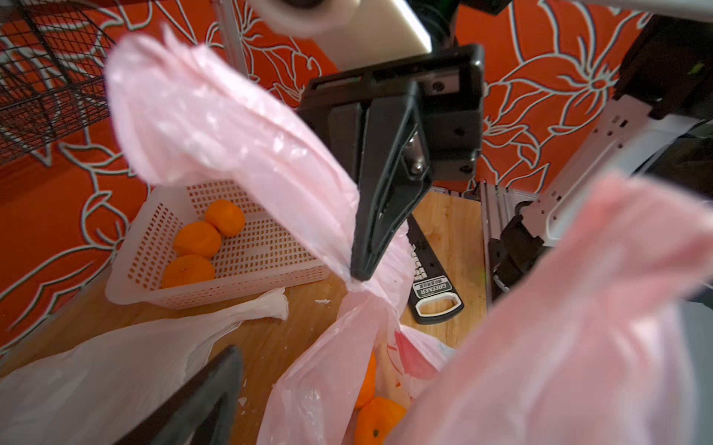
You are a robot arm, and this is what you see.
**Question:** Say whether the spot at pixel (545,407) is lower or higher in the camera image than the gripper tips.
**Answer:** Lower

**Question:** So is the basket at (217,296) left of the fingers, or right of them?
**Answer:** Left

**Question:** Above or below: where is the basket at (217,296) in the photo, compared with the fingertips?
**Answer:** Above

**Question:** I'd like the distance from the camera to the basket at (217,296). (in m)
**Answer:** About 0.419 meters

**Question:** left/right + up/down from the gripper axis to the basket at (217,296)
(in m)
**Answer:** 0.242 meters left / 0.216 meters down

